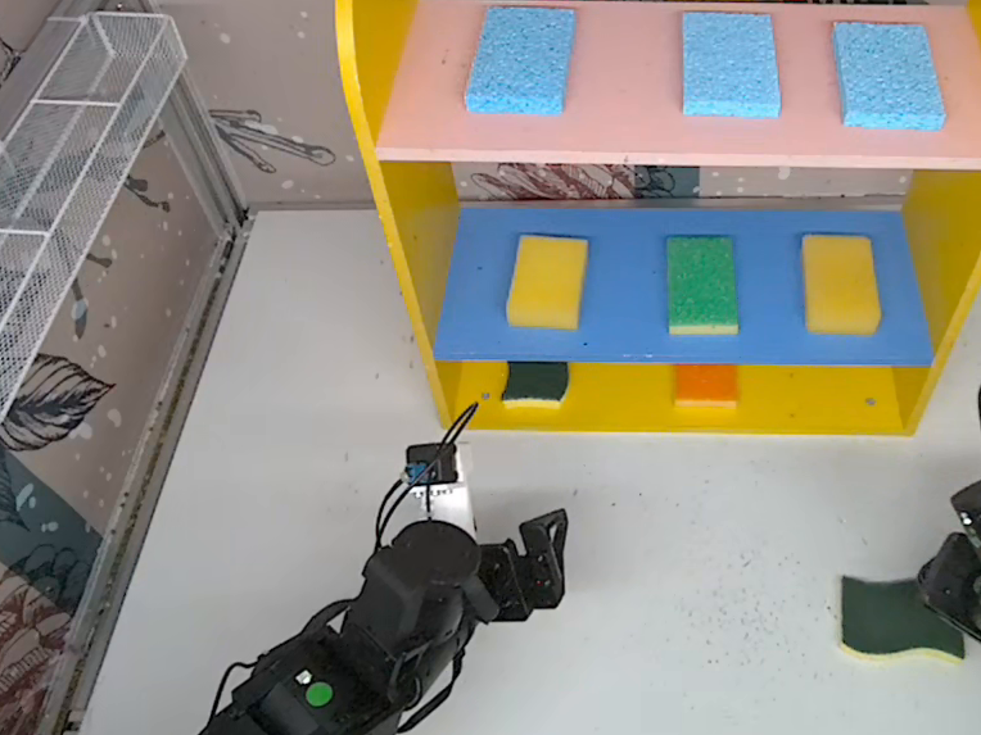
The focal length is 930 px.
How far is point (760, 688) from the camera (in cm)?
84.8
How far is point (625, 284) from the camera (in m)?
0.948
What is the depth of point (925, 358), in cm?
90.8
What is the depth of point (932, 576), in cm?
75.8
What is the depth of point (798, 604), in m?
0.892
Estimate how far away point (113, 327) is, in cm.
102.2
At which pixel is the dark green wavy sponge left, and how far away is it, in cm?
(525, 379), 102.7 cm
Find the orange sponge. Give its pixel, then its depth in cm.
(697, 385), 102.5 cm
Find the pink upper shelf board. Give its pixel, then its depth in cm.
(625, 105), 74.0 cm
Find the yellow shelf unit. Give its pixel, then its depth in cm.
(629, 217), 127.1 cm
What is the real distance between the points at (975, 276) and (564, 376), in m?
0.445
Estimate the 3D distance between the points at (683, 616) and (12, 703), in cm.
61.6
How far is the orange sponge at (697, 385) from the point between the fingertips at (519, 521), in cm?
29.3
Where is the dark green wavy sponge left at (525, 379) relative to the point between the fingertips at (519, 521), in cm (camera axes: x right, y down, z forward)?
-1.8, -10.1, 21.9
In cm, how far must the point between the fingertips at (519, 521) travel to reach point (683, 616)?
19.8
